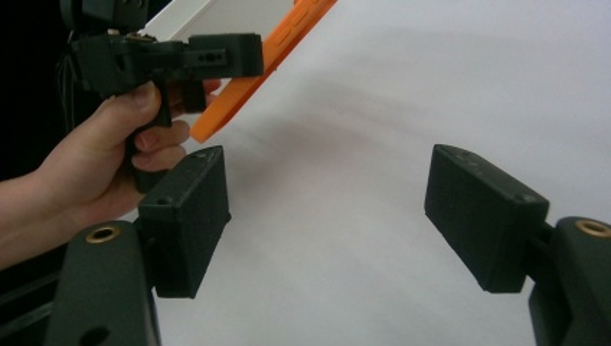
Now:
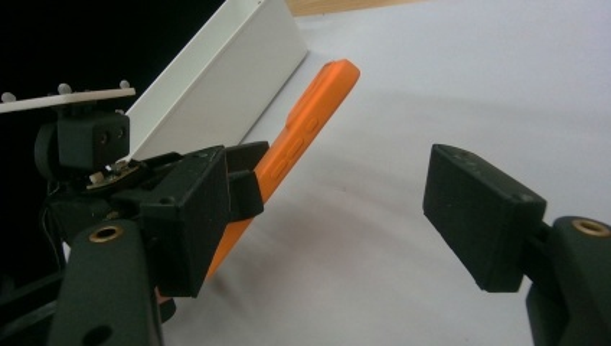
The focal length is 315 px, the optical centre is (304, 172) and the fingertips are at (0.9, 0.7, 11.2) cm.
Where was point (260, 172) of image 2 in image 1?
[265, 37]
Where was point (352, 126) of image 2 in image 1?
[351, 55]
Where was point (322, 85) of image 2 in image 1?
out of view
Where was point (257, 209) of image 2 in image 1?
[259, 76]
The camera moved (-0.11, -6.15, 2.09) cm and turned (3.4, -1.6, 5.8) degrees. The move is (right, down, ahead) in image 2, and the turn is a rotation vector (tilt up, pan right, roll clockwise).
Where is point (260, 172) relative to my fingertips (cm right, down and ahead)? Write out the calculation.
Same point in image 1: (265, 37)
Lens distortion: small
Without the rotation = (265, 37) rotated by (-3.4, 1.6, -5.8) degrees = (263, 63)
Disparity in y = 63 - 172 = -109 px
Pixels from centre = 63 - 172 = -109 px
Depth = (focal length * move down - pixels from centre * move ahead) / disparity = (315 * (-6.15) - (-109) * 2.09) / (-109) = (-1937.25 - (-227.81)) / (-109) = -1709.44 / (-109) = 15.7 cm
Right of the camera = (x - centre x) * depth / focal length = (260 - 304) * 15.7 / 315 = -2.2 cm
Down from the camera = (y - centre y) * depth / focal length = (172 - 172) * 15.7 / 315 = 0.0 cm
Offset = (right, down, depth) - fingertips = (-2.2, 0.0, 15.7) - (0.9, 0.7, 11.2) = (-3.1, -0.7, 4.5) cm
Would closing now pinch that exact spot? no
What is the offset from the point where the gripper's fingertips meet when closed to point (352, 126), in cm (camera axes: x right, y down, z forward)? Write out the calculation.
Same point in image 1: (351, 55)
Lens distortion: small
Without the rotation = (351, 55) rotated by (-3.4, 1.6, -5.8) degrees = (348, 71)
Disparity in y = 71 - 126 = -55 px
Pixels from centre = 71 - 172 = -101 px
Depth = (focal length * move down - pixels from centre * move ahead) / disparity = (315 * (-6.15) - (-101) * 2.09) / (-55) = (-1937.25 - (-211.09)) / (-55) = -1726.16 / (-55) = 31.4 cm
Right of the camera = (x - centre x) * depth / focal length = (352 - 304) * 31.4 / 315 = 4.8 cm
Down from the camera = (y - centre y) * depth / focal length = (126 - 172) * 31.4 / 315 = -4.6 cm
Offset = (right, down, depth) - fingertips = (4.8, -4.6, 31.4) - (0.9, 0.7, 11.2) = (3.9, -5.3, 20.2) cm
Would closing now pinch that exact spot? no
